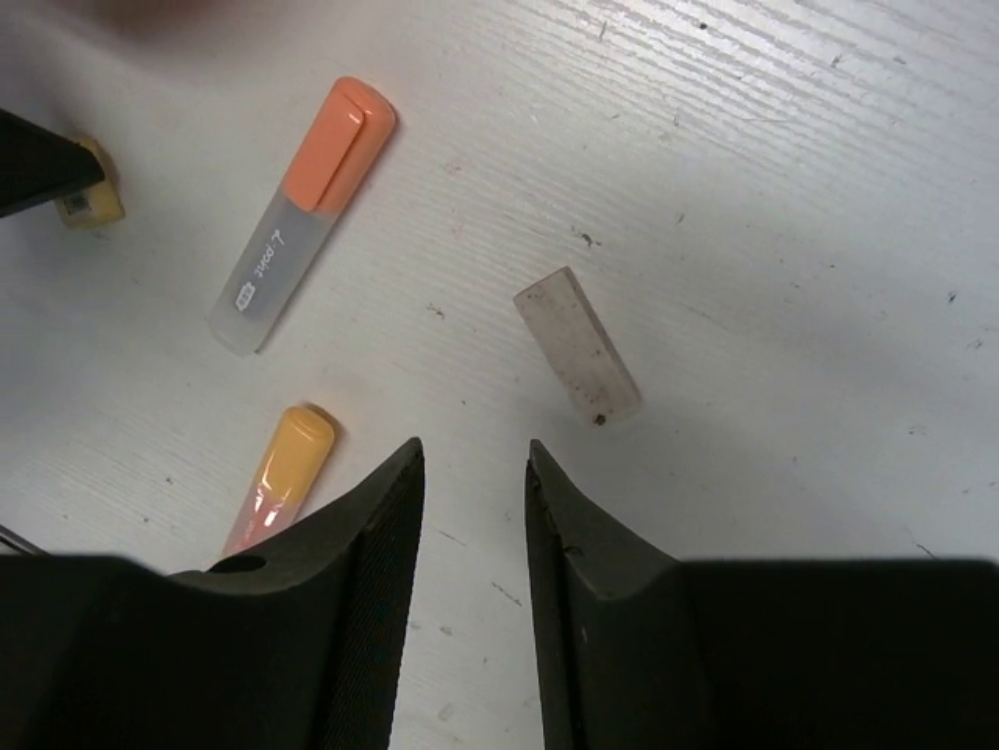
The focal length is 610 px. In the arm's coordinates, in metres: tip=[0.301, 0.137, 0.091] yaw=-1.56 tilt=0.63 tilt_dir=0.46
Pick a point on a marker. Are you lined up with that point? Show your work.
Marker: pixel (351, 128)
Going straight down, the gripper lands at: (543, 370)
Error right in the image ≈ -0.064 m
Error up in the image ≈ 0.079 m
Image right, in the arm's axes = (cos(yaw), sin(yaw)) = (cos(-1.56), sin(-1.56)) = (0.011, -1.000)
Image up, in the arm's axes = (-sin(yaw), cos(yaw)) = (1.000, 0.011)
Move = error right · image right + error up · image up = -0.064 · (0.011, -1.000) + 0.079 · (1.000, 0.011) = (0.078, 0.065) m
New position = tip + move = (0.301, 0.137) + (0.078, 0.065) = (0.379, 0.202) m
Distance to move = √(0.078² + 0.065²) = 0.102 m
Lined up (within 0.02 m)? 0.102 ≥ 0.02, so no
